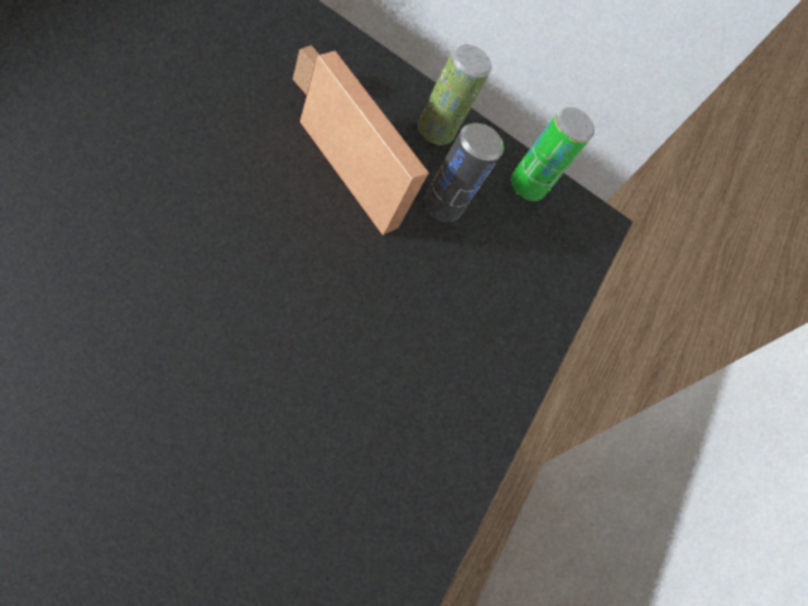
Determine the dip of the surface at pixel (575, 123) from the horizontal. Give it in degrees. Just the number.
0

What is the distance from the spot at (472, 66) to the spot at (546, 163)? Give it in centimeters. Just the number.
15

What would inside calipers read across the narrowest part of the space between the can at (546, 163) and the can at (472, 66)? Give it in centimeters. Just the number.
9

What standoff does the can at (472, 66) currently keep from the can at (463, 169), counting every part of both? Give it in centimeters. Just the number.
7

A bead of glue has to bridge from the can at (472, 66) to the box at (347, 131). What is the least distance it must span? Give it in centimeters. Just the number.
12

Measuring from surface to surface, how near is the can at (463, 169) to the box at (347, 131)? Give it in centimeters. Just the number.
5

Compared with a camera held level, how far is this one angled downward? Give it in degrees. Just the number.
57

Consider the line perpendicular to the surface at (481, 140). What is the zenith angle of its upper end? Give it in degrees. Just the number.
0

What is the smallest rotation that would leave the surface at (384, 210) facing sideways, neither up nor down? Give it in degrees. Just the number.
0

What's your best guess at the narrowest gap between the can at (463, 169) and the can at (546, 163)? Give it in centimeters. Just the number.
9

